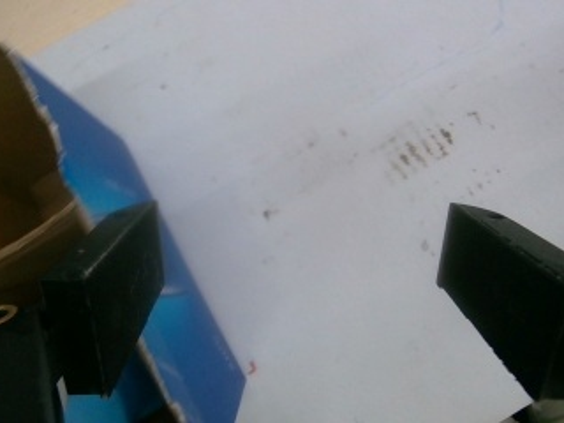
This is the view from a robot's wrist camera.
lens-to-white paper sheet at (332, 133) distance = 13.9 inches.
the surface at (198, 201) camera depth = 13.6 inches.
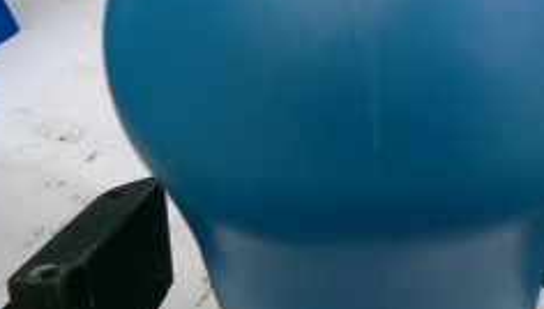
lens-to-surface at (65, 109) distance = 13.2 inches.
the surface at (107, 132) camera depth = 12.2 inches.
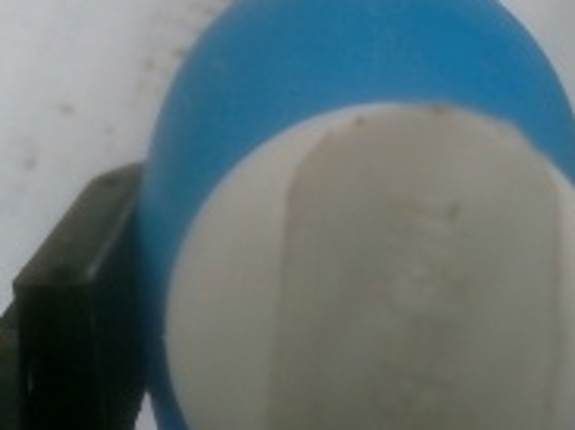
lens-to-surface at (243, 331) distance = 2.5 inches.
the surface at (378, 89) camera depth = 2.6 inches.
